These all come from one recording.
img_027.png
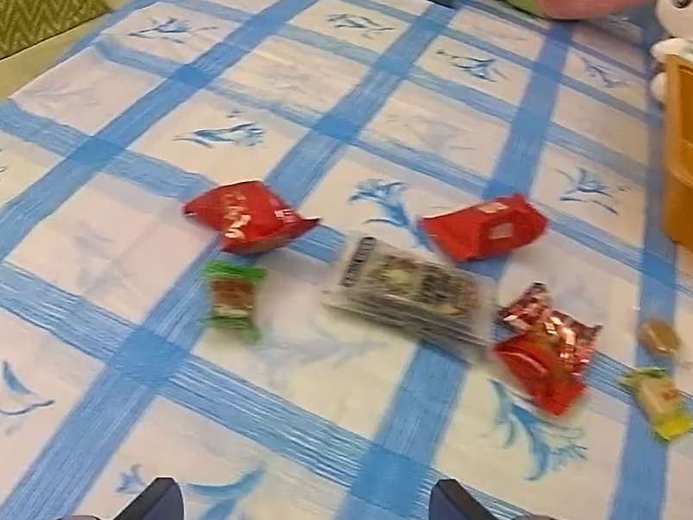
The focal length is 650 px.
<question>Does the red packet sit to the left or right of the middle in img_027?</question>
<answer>Right</answer>
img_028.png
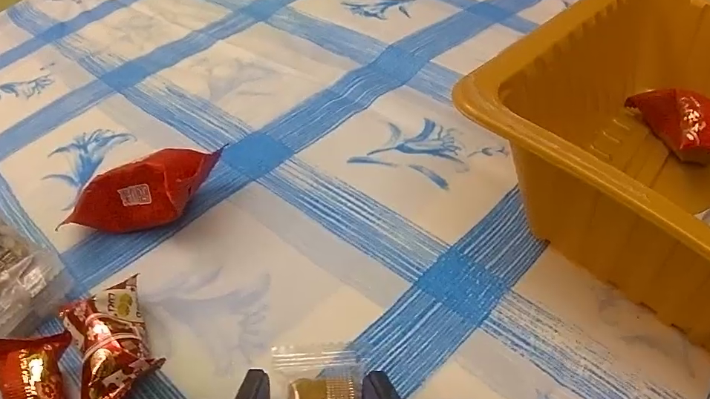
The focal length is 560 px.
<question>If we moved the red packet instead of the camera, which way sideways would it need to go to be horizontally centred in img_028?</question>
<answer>Right</answer>
